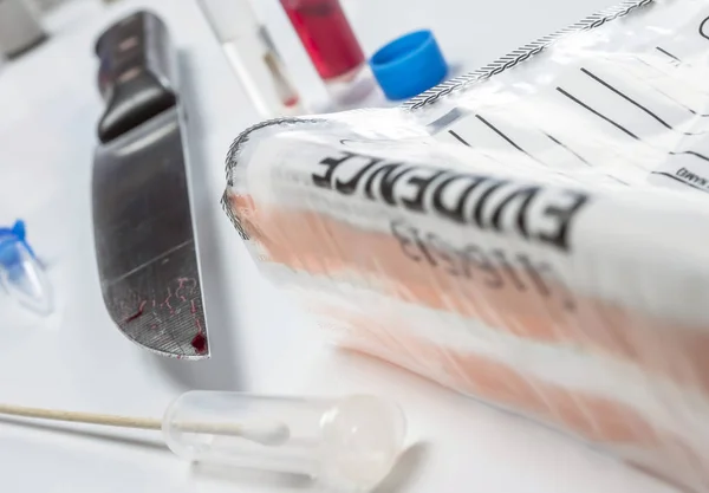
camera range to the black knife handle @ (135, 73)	40.6 centimeters.
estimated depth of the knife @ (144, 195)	34.3 centimeters.
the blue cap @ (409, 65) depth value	34.4 centimeters.
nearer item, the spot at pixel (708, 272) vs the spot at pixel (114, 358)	The spot at pixel (708, 272).
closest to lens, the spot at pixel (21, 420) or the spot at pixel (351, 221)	The spot at pixel (351, 221).
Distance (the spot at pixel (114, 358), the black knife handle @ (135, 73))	12.8 centimeters.
